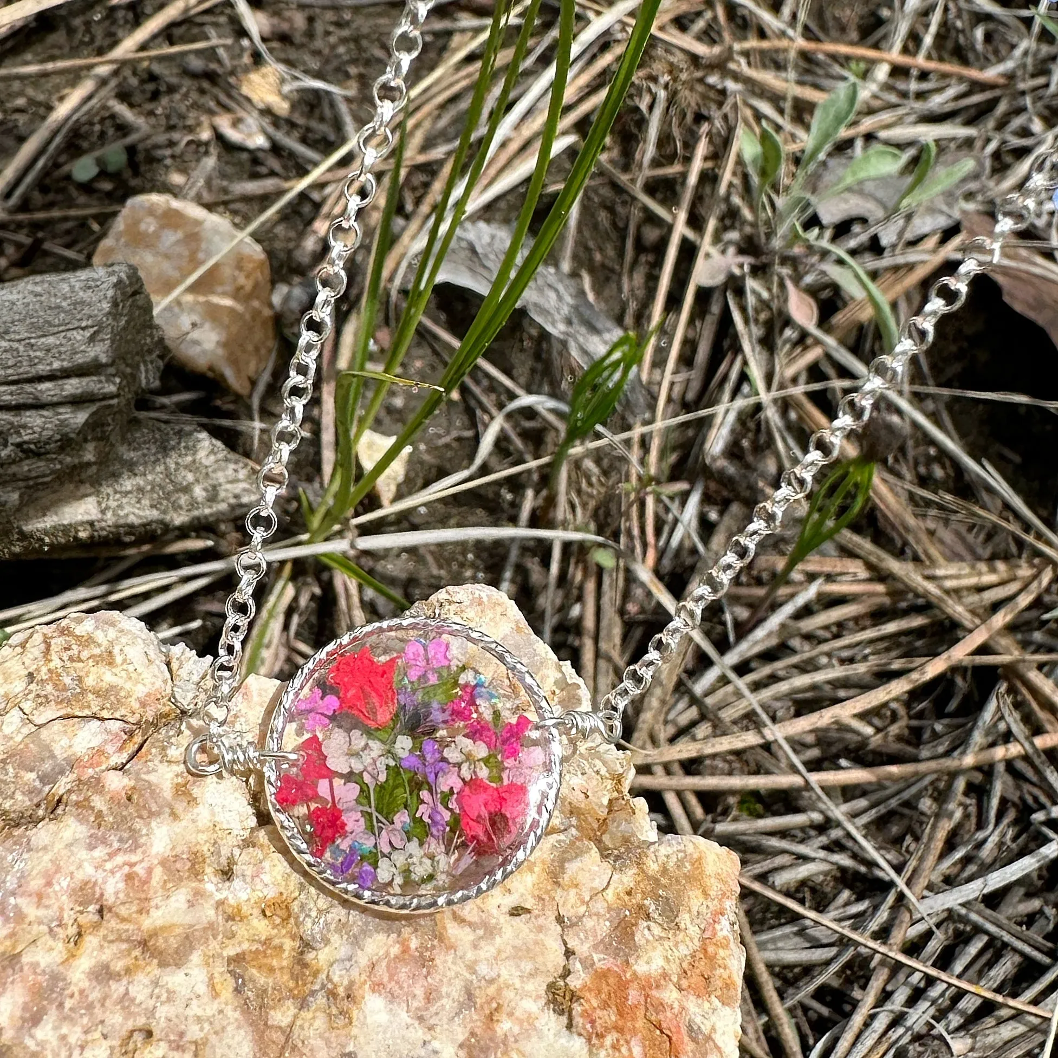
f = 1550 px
Of the tan rock at (213, 300) and the twisted silver bezel, the one nearer the lens is the twisted silver bezel.
The twisted silver bezel has a width of 2.4 centimeters.
The true width of the round pendant at (413, 764) is 2.4 centimeters.
The physical length of the small green leaf at (598, 394) comes to roughly 1.8 centimeters.
A straight line from the round pendant at (413, 764) to the small green leaf at (598, 394) would be 3.8 centimeters long.
